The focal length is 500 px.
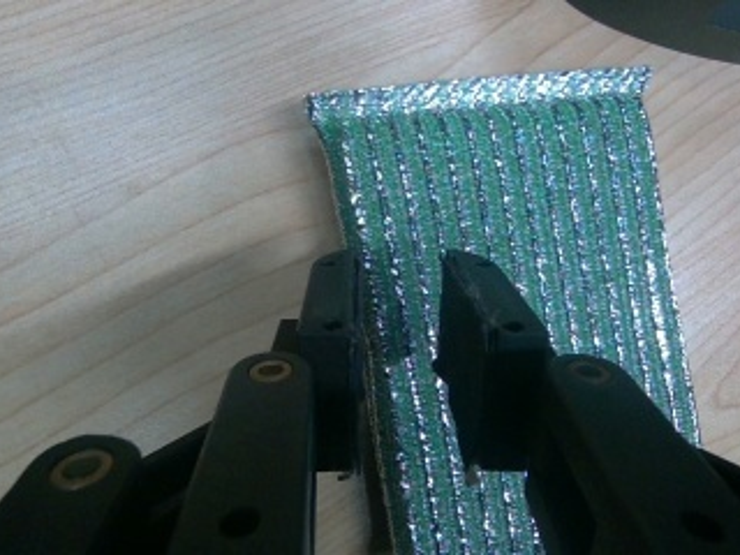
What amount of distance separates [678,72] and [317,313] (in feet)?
0.472

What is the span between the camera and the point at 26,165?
0.380ft

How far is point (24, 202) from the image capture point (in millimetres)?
115

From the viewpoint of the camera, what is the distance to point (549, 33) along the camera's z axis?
146 millimetres

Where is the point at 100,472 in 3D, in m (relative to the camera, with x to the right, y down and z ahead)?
(-0.030, 0.022, 0.055)

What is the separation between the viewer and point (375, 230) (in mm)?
111

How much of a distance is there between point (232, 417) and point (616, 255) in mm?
103

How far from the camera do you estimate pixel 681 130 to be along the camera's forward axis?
0.154m

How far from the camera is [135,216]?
0.121 metres

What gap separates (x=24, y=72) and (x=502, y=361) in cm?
12.6

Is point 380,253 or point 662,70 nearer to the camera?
point 380,253

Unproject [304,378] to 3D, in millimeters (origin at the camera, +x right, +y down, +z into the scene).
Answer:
(-9, 14, 69)

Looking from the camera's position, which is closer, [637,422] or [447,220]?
[637,422]

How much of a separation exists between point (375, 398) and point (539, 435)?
40 millimetres

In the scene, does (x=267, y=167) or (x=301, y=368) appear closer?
(x=301, y=368)

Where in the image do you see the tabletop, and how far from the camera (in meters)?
(72, 183), 0.118 meters

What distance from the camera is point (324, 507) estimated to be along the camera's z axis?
127 mm

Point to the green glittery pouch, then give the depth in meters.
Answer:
[509,243], 0.118 meters

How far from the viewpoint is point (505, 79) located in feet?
0.419
